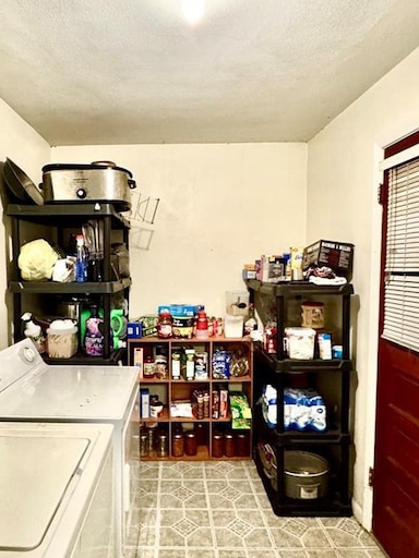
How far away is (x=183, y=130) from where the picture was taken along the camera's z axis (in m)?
2.61

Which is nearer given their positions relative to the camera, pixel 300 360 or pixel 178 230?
pixel 300 360

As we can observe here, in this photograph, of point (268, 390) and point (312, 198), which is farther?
point (312, 198)

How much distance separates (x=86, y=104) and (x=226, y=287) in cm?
166

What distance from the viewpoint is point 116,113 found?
2.26 metres

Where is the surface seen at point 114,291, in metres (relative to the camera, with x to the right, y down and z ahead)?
(-0.57, 0.07, 2.03)

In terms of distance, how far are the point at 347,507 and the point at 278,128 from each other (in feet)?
8.08

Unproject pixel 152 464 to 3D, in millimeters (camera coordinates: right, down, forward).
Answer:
(-440, 1367, 2589)

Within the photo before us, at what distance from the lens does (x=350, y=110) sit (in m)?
2.29

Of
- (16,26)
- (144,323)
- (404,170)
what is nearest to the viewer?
(16,26)

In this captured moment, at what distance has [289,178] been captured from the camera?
3.00 meters

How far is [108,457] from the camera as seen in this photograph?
1104 millimetres

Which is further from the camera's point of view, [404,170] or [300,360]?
[300,360]

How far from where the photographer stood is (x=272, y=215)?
9.83 feet

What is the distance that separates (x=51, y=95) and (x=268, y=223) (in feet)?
5.93

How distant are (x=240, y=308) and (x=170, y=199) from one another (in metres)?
1.04

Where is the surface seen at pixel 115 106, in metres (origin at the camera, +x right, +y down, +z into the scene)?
(-0.59, -1.05, 2.15)

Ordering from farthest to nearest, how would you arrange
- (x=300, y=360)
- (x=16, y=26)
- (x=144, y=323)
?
(x=144, y=323) > (x=300, y=360) > (x=16, y=26)

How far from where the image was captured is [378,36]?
161 centimetres

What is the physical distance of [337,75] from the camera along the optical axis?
194 cm

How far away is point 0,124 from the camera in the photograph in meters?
1.91

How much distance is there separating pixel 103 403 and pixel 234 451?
172 cm

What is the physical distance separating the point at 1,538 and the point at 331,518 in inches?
80.4
